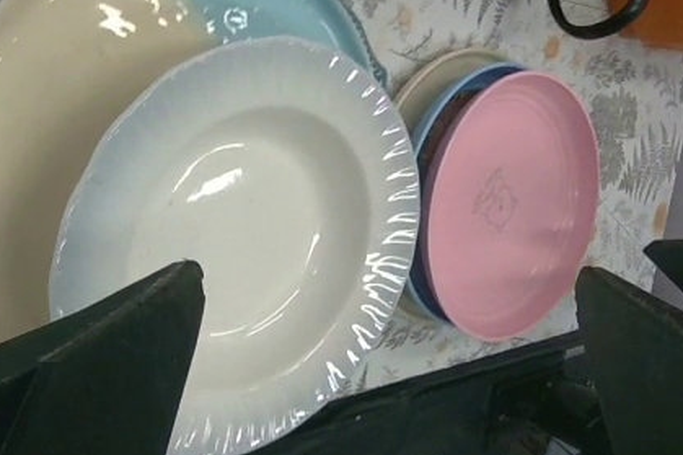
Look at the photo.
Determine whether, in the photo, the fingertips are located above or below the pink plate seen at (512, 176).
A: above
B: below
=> B
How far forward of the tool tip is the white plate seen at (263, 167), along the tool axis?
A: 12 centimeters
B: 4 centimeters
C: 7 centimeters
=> A
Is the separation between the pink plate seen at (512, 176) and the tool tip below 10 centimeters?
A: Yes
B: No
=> B
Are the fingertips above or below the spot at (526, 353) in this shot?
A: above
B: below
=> A
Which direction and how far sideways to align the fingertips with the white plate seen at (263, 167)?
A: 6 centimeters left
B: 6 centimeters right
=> A
